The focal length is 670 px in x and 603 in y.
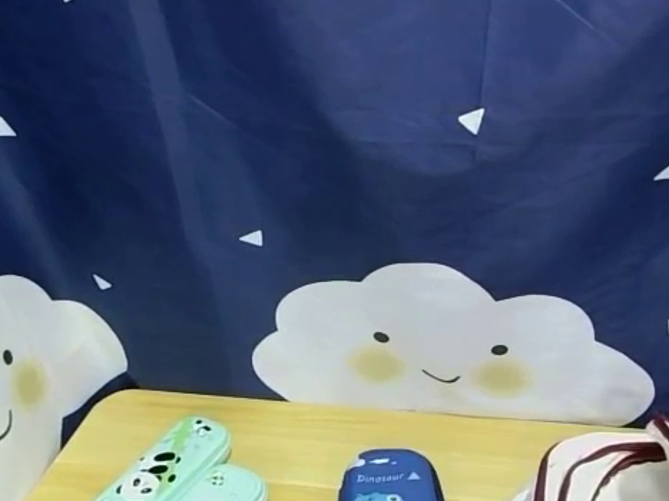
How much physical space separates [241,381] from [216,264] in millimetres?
210

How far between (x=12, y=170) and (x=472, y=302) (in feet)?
1.609

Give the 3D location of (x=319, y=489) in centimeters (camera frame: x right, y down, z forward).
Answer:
(-1.6, 28.8, 71.0)

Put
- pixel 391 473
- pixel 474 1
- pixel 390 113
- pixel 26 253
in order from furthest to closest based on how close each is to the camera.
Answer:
pixel 26 253 > pixel 391 473 > pixel 390 113 > pixel 474 1

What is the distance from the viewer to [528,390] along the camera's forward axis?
0.742 metres

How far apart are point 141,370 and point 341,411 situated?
0.867 ft

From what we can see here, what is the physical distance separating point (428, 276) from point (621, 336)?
0.723ft

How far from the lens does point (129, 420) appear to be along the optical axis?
824 millimetres

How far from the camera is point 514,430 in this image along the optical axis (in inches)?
30.78

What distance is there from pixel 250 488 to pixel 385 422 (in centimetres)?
20.0

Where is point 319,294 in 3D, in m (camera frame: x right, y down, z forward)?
(-0.016, 0.053, 0.718)

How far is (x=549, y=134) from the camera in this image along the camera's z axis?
52.3 centimetres

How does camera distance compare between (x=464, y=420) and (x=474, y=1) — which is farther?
(x=464, y=420)

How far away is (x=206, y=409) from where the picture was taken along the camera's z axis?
845 millimetres

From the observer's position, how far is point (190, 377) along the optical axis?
865 millimetres

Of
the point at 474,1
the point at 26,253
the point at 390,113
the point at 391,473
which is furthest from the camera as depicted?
the point at 26,253

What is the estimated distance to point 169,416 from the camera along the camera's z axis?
2.721ft

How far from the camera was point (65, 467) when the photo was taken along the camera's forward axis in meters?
0.753

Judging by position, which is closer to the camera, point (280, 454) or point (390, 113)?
point (390, 113)

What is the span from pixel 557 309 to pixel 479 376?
0.441 feet

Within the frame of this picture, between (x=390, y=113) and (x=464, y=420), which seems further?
(x=464, y=420)

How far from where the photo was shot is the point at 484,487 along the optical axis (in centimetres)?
67.4

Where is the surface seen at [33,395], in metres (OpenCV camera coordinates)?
(-0.334, 0.181, 0.765)
